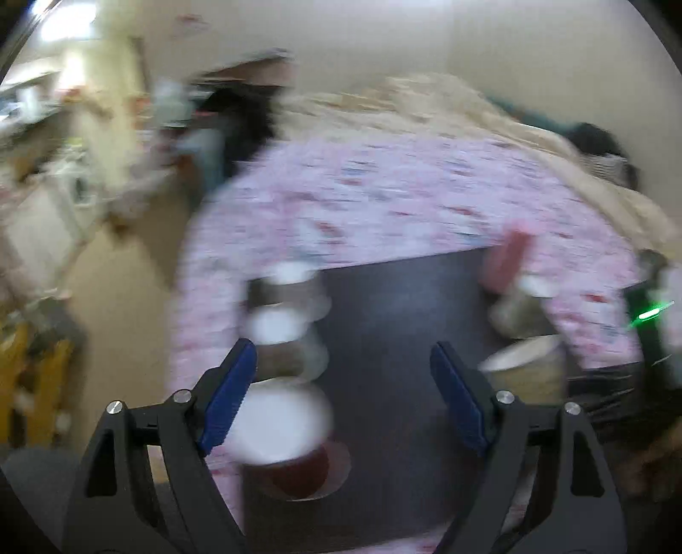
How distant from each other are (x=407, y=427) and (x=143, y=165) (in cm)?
104.6

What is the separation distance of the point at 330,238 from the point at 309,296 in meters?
0.184

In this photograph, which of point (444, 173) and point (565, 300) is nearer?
point (565, 300)

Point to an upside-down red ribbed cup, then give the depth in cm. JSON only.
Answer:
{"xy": [294, 443], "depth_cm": 12.5}

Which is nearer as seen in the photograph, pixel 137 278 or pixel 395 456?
pixel 395 456

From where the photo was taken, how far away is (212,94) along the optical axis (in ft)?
2.805

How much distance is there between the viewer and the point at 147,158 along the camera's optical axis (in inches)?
26.01

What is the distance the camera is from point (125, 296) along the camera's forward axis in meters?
1.107

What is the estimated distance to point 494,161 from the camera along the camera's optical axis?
0.774 metres

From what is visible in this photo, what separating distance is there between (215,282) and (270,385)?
0.321 metres

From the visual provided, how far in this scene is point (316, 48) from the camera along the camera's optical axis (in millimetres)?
1175

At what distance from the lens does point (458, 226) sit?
519mm

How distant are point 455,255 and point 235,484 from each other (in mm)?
488

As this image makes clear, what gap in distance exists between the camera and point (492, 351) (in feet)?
1.012

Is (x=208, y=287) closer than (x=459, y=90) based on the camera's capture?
Yes

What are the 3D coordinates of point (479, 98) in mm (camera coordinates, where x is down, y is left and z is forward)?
(-1034, -802, 1138)

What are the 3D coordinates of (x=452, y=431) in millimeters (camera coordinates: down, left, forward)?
(178, -123, 237)

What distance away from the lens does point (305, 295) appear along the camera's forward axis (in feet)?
1.097
